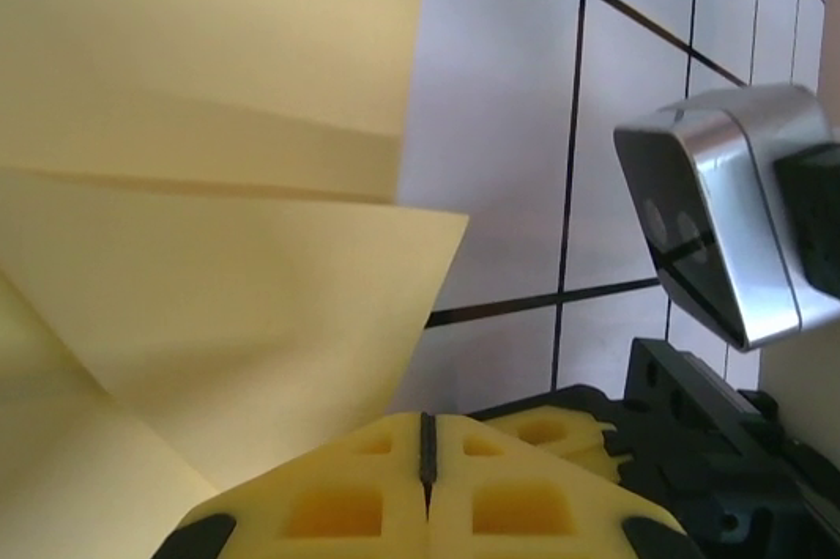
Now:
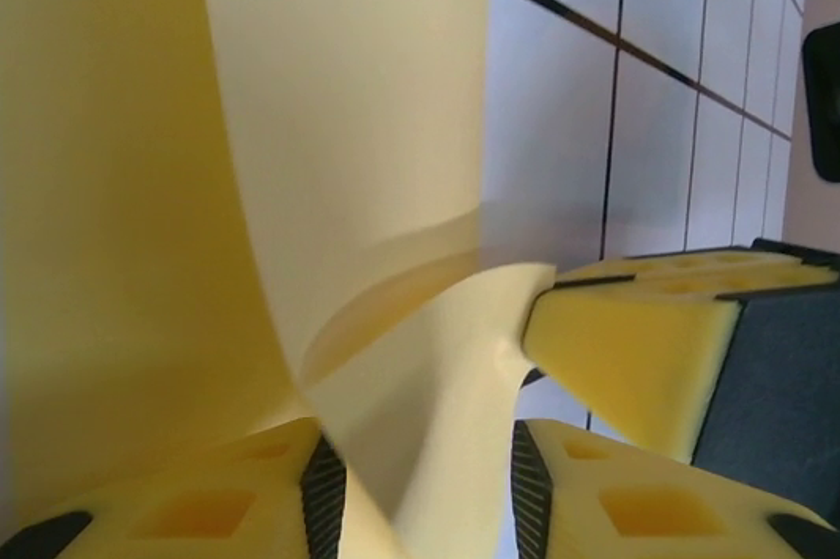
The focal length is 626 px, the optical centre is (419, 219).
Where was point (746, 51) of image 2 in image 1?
[751, 25]
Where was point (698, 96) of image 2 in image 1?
[690, 59]
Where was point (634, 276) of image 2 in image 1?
moved
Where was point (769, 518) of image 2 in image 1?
on the gripper
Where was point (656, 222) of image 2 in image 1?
hidden
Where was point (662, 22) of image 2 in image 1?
out of view
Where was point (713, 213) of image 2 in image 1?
hidden
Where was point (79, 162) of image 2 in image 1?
out of view
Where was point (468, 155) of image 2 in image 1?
[401, 66]
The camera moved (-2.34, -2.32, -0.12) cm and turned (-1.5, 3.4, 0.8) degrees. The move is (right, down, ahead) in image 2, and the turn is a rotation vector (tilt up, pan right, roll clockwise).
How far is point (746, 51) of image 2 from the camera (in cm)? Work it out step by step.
Match in image 1: (751, 25)
Lens distortion: small
Corrected for the turn = (751, 25) rotated by (1.5, -3.4, -0.8) degrees = (705, 9)
Disparity in y = 9 - 51 = -42 px
Pixels from centre = 9 - 219 = -210 px
Depth = (focal length * move down - pixels from centre * move ahead) / disparity = (626 * (-2.32) - (-210) * (-0.12)) / (-42) = (-1452.32 - 25.2) / (-42) = -1477.52 / (-42) = 35.2 cm
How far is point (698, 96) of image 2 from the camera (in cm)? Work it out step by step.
Match in image 1: (690, 59)
Lens distortion: small
Corrected for the turn = (690, 59) rotated by (1.5, -3.4, -0.8) degrees = (646, 42)
Disparity in y = 42 - 96 = -54 px
Pixels from centre = 42 - 219 = -177 px
Depth = (focal length * move down - pixels from centre * move ahead) / disparity = (626 * (-2.32) - (-177) * (-0.12)) / (-54) = (-1452.32 - 21.24) / (-54) = -1473.56 / (-54) = 27.3 cm
